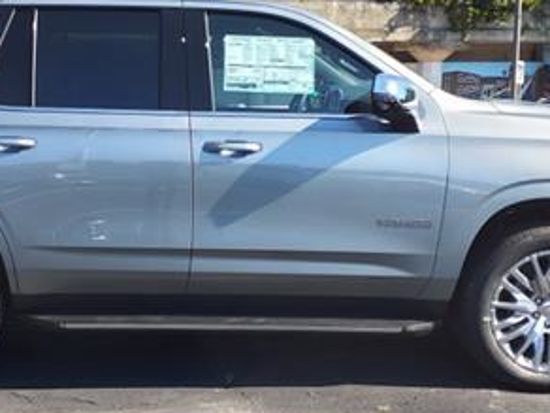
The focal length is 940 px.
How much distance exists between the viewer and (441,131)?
4749 millimetres

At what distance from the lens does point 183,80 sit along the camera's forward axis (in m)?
4.72

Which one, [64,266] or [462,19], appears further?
[462,19]

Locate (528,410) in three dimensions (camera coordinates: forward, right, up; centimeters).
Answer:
(472, 123, -99)

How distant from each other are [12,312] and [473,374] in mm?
2515

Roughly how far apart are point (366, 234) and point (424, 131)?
0.58 meters

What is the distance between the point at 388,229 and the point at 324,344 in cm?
135

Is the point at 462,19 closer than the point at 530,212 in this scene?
No

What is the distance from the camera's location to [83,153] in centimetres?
456

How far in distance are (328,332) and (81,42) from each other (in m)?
1.93

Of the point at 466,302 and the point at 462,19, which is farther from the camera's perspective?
the point at 462,19

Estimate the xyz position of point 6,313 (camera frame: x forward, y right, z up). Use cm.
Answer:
(484, -141, -56)

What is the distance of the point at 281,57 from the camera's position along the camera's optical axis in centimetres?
483

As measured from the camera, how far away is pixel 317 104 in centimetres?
480

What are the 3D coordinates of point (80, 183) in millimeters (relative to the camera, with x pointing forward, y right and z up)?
(4567, -957, 111)

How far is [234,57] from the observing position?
4.80 m

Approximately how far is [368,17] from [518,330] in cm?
3046

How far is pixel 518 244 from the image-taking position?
4.83 metres

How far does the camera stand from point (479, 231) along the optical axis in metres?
4.85

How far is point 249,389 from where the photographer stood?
16.2ft

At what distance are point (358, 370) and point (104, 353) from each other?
4.87 feet
